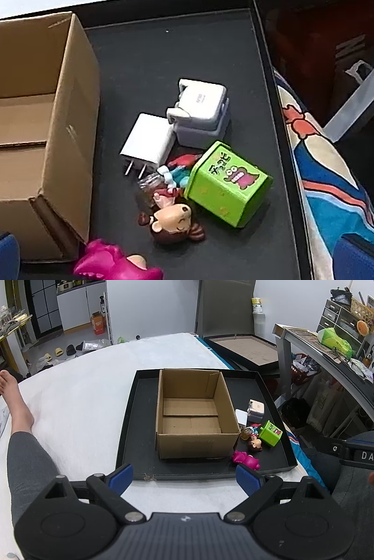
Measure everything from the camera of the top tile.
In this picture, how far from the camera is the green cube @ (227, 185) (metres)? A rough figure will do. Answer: 0.35 metres
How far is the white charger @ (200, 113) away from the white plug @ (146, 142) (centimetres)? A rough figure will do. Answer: 5 centimetres
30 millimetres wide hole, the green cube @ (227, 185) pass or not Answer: no
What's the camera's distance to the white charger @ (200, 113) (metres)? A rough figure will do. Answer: 0.39 metres
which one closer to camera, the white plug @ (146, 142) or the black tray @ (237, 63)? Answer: the white plug
